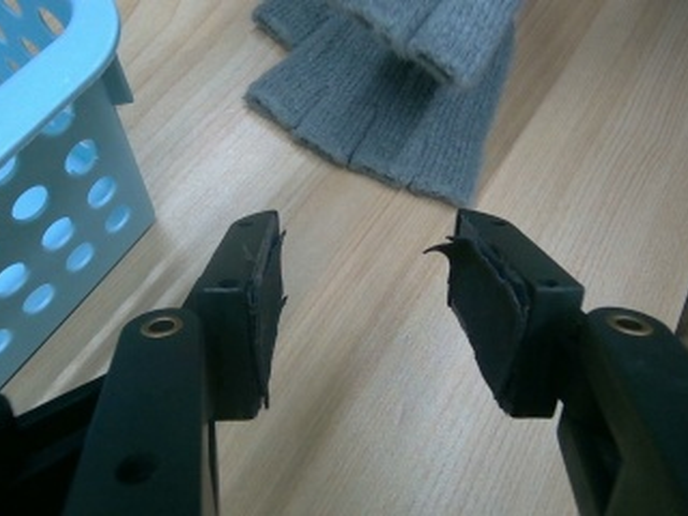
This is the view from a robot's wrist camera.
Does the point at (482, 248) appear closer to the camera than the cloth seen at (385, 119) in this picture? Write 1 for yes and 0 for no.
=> 1
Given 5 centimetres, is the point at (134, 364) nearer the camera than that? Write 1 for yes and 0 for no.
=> 0
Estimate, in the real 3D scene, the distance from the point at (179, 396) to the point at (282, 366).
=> Close to 0.086 metres.
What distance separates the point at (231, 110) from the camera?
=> 0.182 metres, roughly.
